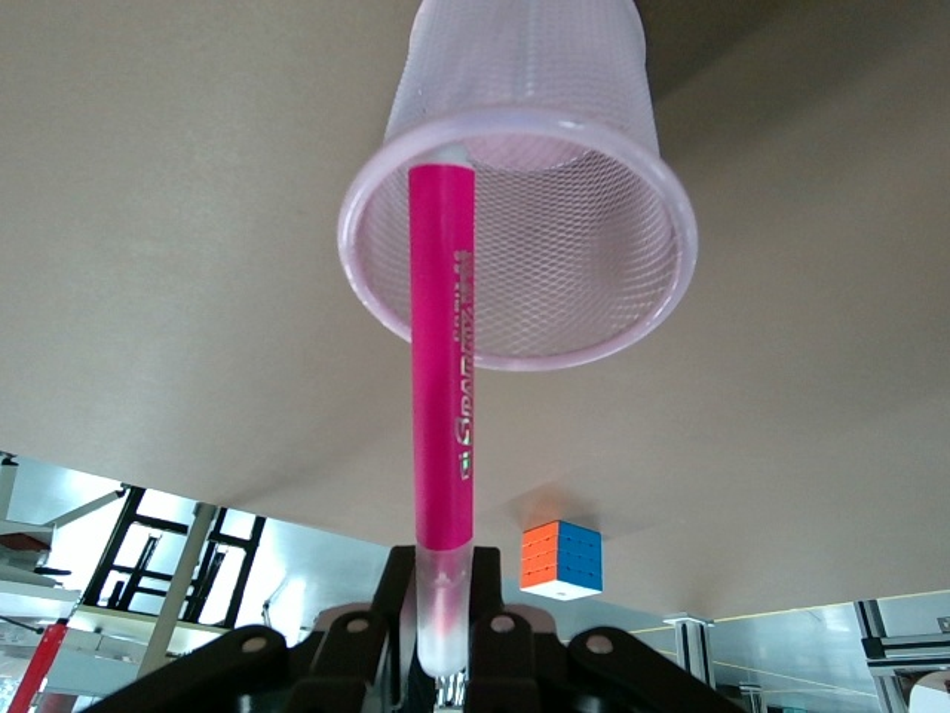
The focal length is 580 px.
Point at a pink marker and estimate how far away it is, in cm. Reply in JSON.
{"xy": [440, 184], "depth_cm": 11.7}
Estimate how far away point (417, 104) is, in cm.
13.1
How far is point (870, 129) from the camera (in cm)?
20.7
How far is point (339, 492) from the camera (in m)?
0.559
